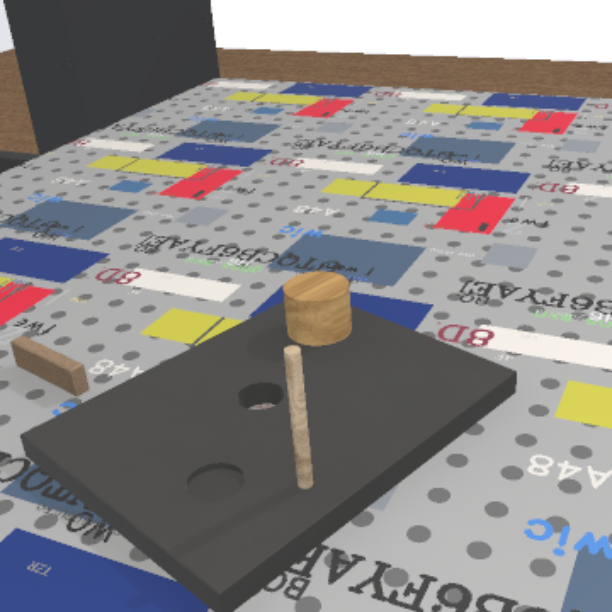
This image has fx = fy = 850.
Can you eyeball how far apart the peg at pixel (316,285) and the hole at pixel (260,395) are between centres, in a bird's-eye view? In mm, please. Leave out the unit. 64
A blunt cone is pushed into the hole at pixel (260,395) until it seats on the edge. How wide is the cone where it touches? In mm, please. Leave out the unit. 22
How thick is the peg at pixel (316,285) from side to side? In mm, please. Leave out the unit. 33
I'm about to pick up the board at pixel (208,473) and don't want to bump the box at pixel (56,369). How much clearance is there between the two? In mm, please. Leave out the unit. 23
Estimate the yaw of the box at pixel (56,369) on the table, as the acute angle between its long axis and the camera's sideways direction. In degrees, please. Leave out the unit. 41
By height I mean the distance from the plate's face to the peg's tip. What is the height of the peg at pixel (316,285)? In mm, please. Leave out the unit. 25
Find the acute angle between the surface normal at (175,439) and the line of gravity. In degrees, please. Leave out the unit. 0
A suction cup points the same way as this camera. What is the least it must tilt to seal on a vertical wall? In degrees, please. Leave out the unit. 28
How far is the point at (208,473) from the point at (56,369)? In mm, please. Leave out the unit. 118
